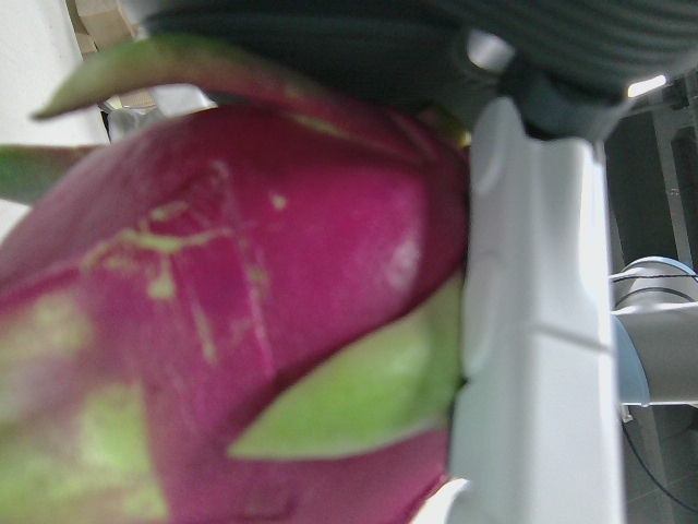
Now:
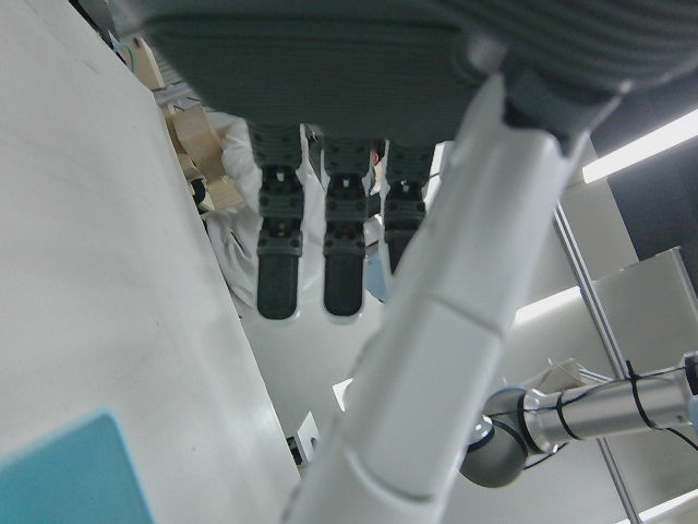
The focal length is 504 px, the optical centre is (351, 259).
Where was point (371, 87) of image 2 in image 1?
moved
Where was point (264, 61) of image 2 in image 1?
moved
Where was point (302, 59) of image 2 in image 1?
moved
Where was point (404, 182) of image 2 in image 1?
moved
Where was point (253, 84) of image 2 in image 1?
moved
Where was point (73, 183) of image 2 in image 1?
out of view
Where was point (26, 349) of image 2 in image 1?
out of view
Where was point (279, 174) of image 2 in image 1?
moved
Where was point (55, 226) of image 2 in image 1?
out of view
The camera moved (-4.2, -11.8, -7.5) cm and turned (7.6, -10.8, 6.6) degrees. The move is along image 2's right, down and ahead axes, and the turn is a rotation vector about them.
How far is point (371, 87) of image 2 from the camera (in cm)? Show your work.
In image 1: it moved, so can't triangulate
Depth by eye: about 8.4 cm
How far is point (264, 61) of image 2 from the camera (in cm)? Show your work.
In image 1: it moved, so can't triangulate
Depth by eye: about 8.0 cm
